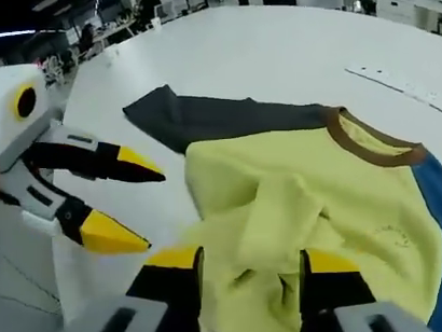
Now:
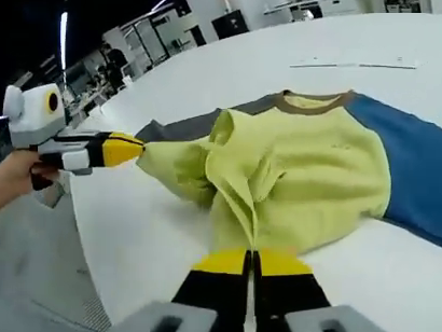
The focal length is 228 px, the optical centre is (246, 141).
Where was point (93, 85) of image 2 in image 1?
[123, 17]
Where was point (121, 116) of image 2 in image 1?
[134, 68]
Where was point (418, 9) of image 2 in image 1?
out of view
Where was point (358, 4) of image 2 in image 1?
[414, 14]
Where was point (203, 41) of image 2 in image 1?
[246, 1]
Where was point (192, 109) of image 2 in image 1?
[216, 86]
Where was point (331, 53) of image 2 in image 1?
[397, 72]
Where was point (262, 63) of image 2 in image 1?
[313, 52]
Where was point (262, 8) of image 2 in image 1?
out of view
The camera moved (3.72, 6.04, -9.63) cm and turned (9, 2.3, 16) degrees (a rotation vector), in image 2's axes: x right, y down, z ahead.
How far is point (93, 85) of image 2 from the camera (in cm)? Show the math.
Match in image 1: (123, 17)
Lens distortion: too large to triangulate
Estimated depth ≈ 453.0 cm
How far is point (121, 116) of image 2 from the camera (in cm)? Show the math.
Match in image 1: (134, 68)
Lens distortion: too large to triangulate
Estimated depth ≈ 81.8 cm
